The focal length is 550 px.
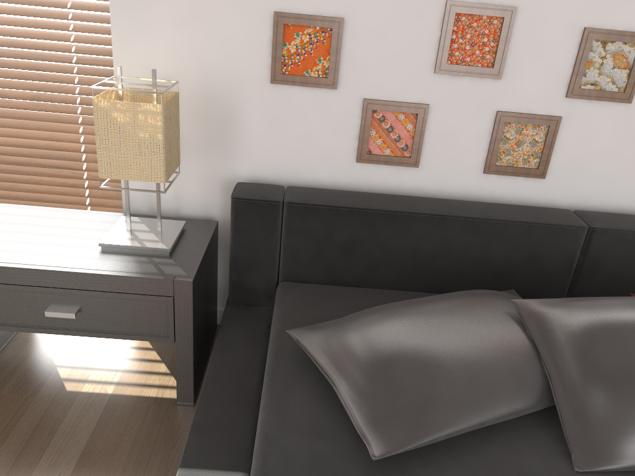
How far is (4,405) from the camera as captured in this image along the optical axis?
1.55m

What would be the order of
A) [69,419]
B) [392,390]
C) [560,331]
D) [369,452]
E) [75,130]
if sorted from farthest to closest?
[75,130]
[69,419]
[560,331]
[392,390]
[369,452]

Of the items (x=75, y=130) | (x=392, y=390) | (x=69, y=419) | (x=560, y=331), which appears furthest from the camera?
(x=75, y=130)

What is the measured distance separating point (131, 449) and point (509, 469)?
0.95 meters

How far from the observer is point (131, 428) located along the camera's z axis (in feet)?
4.97

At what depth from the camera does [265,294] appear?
5.73 ft

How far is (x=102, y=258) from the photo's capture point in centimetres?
150

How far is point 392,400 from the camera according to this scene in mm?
1133

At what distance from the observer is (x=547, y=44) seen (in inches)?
63.1

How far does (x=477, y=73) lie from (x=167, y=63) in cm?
92

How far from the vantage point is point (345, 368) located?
1225 mm

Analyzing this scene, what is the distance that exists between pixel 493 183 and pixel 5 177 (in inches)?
69.9

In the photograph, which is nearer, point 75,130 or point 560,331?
point 560,331

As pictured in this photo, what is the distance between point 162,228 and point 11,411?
0.65 meters

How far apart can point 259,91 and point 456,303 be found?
0.85 m

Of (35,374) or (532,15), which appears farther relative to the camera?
(35,374)

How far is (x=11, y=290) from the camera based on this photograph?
1452mm

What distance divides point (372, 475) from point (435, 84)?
3.68 feet

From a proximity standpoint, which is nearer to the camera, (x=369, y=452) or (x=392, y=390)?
(x=369, y=452)

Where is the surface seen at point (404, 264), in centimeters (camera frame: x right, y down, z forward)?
(27, 8, 170)

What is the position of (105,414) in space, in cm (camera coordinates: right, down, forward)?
(-60, 50, 155)

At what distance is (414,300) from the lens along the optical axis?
1.40 metres

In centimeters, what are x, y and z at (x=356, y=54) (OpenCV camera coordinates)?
(12, -54, 162)
